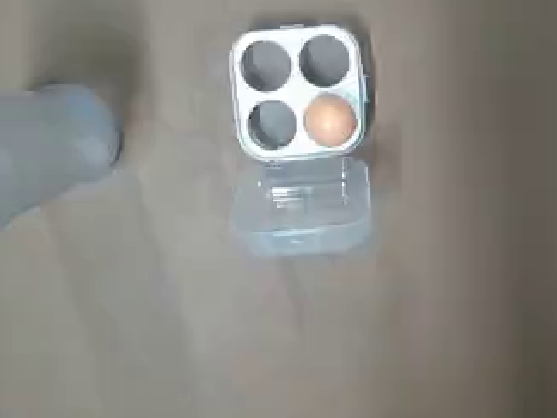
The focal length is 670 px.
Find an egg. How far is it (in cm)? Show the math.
Position in the image: (329, 117)
Edges: (312, 102), (348, 138)
Size in pixels = sqrt((348 - 312)^2 + (138 - 102)^2) = 51 px
Real size ≈ 4.0 cm
Distance = focal length * real size / size in pixels = 670 * 4.0 / 51 = 52.5 cm
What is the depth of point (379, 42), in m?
0.553
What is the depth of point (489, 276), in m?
0.606
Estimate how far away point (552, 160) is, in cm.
57.7
